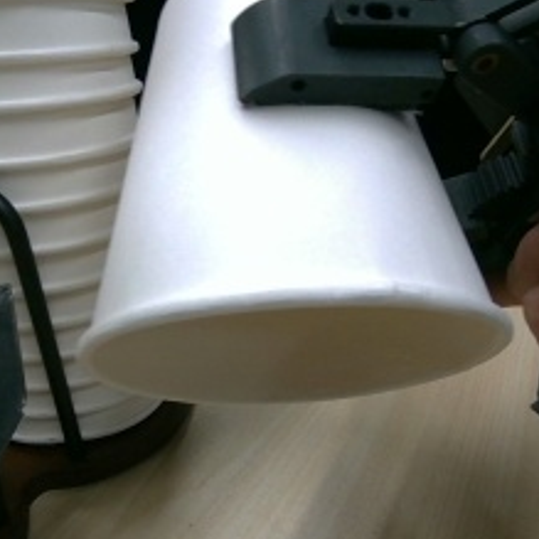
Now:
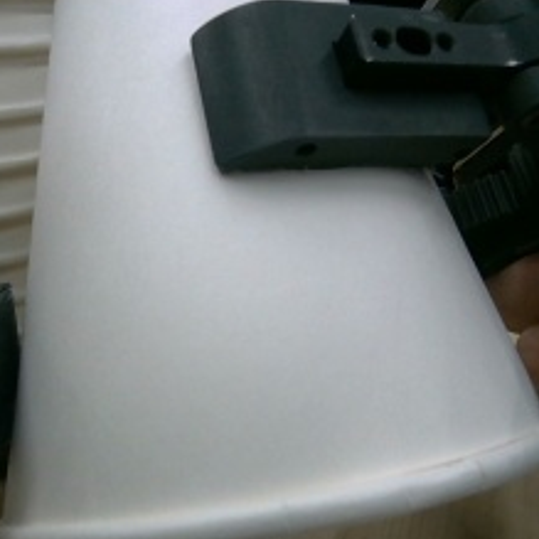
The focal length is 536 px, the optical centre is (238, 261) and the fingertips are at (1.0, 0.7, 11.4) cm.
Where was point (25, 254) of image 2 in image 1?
[95, 274]
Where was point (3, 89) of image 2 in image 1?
[65, 138]
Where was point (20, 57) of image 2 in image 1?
[78, 110]
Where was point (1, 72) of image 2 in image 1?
[62, 124]
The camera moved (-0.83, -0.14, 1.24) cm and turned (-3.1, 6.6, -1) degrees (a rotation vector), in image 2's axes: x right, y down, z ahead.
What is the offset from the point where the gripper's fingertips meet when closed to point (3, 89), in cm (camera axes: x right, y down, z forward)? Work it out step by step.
Match in image 1: (65, 138)
Lens distortion: small, but there's too little parallax to triangulate reliably
Estimated depth ~ 14.4 cm
Right of the camera = (x - centre x) * depth / focal length = (3 - 238) * 14.4 / 536 = -6.3 cm
Down from the camera = (y - centre y) * depth / focal length = (89 - 261) * 14.4 / 536 = -4.6 cm
Offset = (right, down, depth) - fingertips = (-6.3, -4.6, 14.4) - (1.0, 0.7, 11.4) = (-7.3, -5.3, 3.0) cm
Between the fingers? no
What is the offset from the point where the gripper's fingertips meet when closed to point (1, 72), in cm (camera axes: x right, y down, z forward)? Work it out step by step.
Match in image 1: (62, 124)
Lens distortion: small, but there's too little parallax to triangulate reliably
Estimated depth ~ 14.3 cm
Right of the camera = (x - centre x) * depth / focal length = (1 - 238) * 14.3 / 536 = -6.3 cm
Down from the camera = (y - centre y) * depth / focal length = (72 - 261) * 14.3 / 536 = -5.0 cm
Offset = (right, down, depth) - fingertips = (-6.3, -5.0, 14.3) - (1.0, 0.7, 11.4) = (-7.3, -5.7, 2.9) cm
Between the fingers? no
